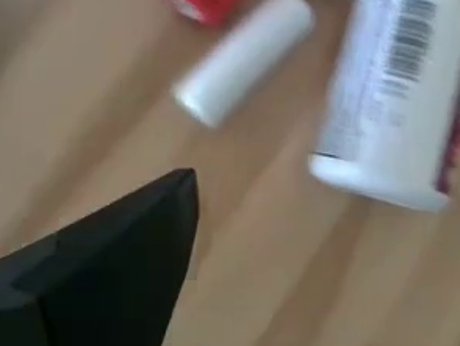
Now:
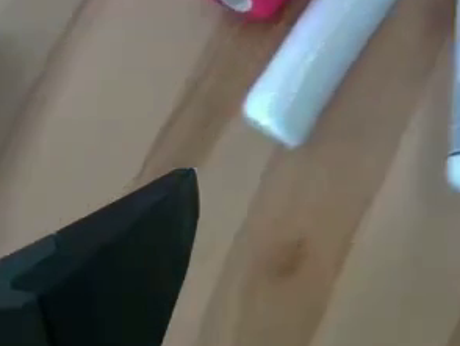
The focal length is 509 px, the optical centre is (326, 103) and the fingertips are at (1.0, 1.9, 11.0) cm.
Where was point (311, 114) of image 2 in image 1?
[229, 107]
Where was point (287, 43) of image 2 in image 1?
[218, 51]
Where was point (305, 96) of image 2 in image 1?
[227, 93]
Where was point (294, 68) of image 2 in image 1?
[221, 72]
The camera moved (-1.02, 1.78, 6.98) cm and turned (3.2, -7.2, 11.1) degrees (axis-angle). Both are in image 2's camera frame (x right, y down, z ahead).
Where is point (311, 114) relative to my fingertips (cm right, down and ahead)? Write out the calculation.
Match in image 1: (229, 107)
Lens distortion: small
With the camera's turn undone = (229, 107) rotated by (-3.2, 7.2, -11.1) degrees = (299, 147)
Parallax in y = 147 - 114 = 33 px
Pixels from centre = 147 - 103 = 44 px
Depth = (focal length * move down - pixels from centre * move ahead) / parallax = (509 * 1.78 - 44 * 6.98) / 33 = (906.02 - 307.12) / 33 = 598.9 / 33 = 18.1 cm
Right of the camera = (x - centre x) * depth / focal length = (311 - 326) * 18.1 / 509 = -0.5 cm
Down from the camera = (y - centre y) * depth / focal length = (114 - 103) * 18.1 / 509 = 0.4 cm
Offset = (right, down, depth) - fingertips = (-0.5, 0.4, 18.1) - (1.0, 1.9, 11.0) = (-1.5, -1.5, 7.1) cm
Would the fingertips close on that exact spot? no
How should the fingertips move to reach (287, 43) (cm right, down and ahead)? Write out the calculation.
Match in image 1: (218, 51)
Lens distortion: small
With the camera's turn undone = (218, 51) rotated by (-3.2, 7.2, -11.1) degrees = (278, 95)
Parallax in y = 95 - 43 = 52 px
Pixels from centre = 95 - 103 = -8 px
Depth = (focal length * move down - pixels from centre * move ahead) / parallax = (509 * 1.78 - (-8) * 6.98) / 52 = (906.02 - (-55.84)) / 52 = 961.86 / 52 = 18.5 cm
Right of the camera = (x - centre x) * depth / focal length = (287 - 326) * 18.5 / 509 = -1.4 cm
Down from the camera = (y - centre y) * depth / focal length = (43 - 103) * 18.5 / 509 = -2.2 cm
Offset = (right, down, depth) - fingertips = (-1.4, -2.2, 18.5) - (1.0, 1.9, 11.0) = (-2.4, -4.1, 7.5) cm
Would the fingertips close on that exact spot? no
